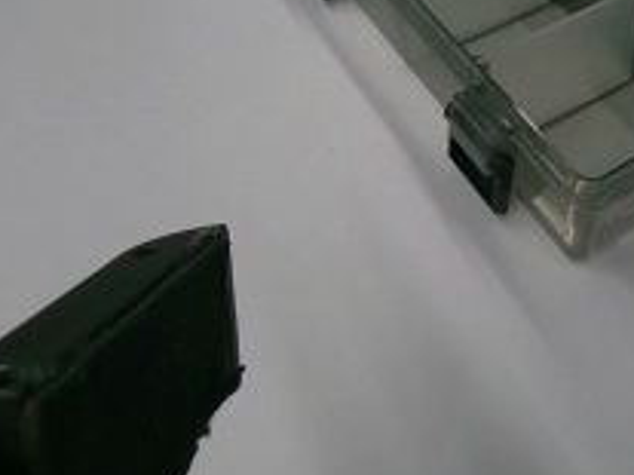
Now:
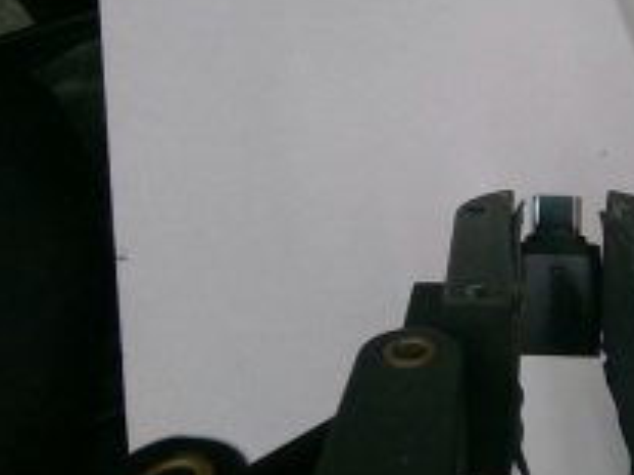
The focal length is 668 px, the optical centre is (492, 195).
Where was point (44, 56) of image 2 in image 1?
out of view
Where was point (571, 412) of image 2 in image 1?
[332, 345]
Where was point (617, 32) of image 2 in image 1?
[331, 65]
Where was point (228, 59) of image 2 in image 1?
out of view
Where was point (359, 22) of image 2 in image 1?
[112, 102]
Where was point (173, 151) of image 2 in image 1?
out of view
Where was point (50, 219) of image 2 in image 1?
out of view
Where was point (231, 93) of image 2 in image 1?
out of view
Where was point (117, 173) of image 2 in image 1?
out of view
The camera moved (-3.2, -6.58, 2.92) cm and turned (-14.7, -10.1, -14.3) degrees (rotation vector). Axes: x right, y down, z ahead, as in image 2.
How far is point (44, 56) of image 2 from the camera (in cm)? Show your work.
Match in image 1: out of view, so can't triangulate
Depth ~ 40.1 cm
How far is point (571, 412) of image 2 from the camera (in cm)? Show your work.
Match in image 1: (332, 345)
Lens distortion: small
Without the rotation = (332, 345) rotated by (14.7, 10.1, 14.3) degrees = (444, 143)
Parallax in y = 143 - 412 = -269 px
Pixels from centre = 143 - 195 = -52 px
Depth = (focal length * move down - pixels from centre * move ahead) / parallax = (668 * (-6.58) - (-52) * 2.92) / (-269) = (-4395.44 - (-151.84)) / (-269) = -4243.6 / (-269) = 15.8 cm
